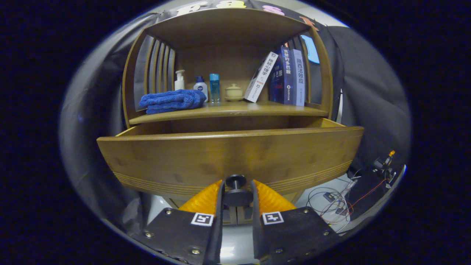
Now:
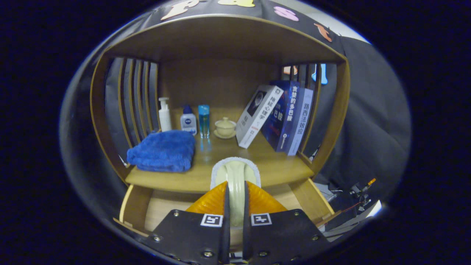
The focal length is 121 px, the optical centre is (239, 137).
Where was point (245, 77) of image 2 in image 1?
[248, 57]
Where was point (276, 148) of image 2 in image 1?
[283, 101]
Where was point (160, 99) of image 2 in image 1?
[177, 72]
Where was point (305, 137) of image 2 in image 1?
[307, 86]
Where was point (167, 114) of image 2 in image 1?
[182, 83]
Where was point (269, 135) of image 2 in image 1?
[275, 96]
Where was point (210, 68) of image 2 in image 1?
[218, 51]
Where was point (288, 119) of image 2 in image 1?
[287, 72]
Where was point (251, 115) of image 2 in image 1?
[256, 77]
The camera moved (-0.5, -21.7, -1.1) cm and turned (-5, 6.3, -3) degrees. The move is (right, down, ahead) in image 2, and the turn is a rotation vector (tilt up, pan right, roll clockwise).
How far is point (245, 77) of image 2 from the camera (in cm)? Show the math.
Same point in image 1: (248, 57)
Lens distortion: too large to triangulate
Depth by eye ≈ 45.3 cm
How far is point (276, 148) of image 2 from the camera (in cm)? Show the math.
Same point in image 1: (283, 101)
Lens distortion: too large to triangulate
Depth by eye ≈ 40.0 cm
